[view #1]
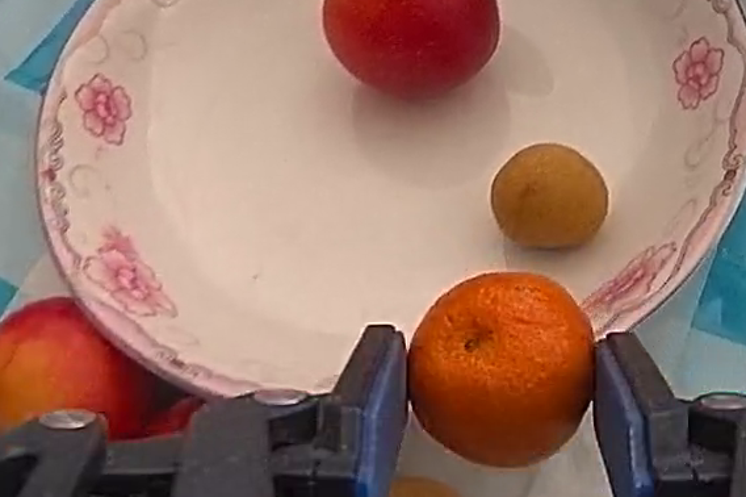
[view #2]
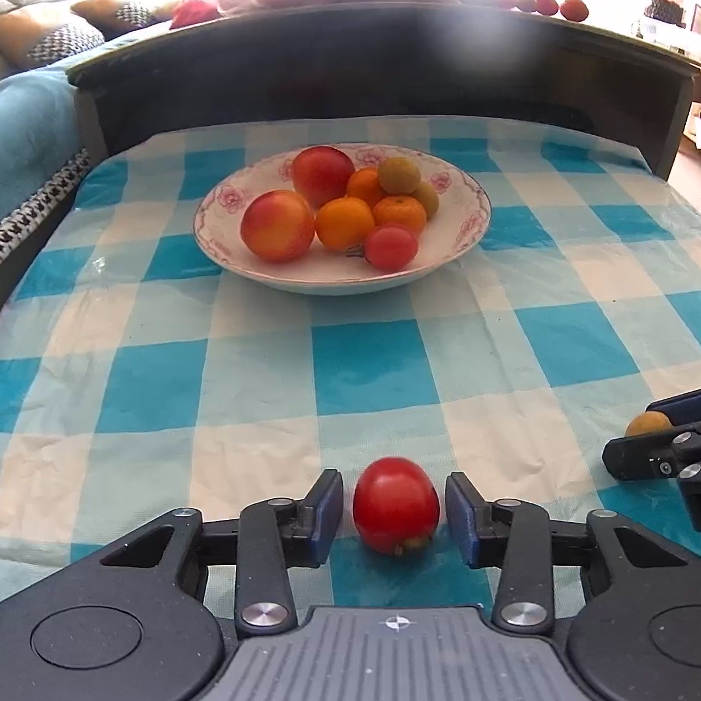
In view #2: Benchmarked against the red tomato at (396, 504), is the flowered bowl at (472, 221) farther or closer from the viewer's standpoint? farther
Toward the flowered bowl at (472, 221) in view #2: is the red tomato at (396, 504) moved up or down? up
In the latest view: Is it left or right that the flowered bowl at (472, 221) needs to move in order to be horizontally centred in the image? left
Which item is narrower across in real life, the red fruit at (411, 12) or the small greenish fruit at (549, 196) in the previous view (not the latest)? small greenish fruit
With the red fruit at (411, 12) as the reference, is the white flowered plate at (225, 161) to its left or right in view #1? left
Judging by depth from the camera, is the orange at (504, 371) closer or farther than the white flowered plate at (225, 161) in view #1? closer
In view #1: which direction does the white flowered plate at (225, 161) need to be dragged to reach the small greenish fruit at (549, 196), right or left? right
